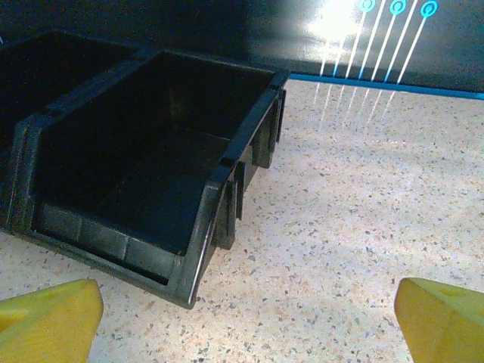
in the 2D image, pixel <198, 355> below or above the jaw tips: below
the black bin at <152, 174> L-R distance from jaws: 8.0 cm to the left
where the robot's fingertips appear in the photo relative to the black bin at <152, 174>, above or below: below
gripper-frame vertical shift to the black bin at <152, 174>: 3.2 cm down
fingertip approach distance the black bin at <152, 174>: 16.2 cm
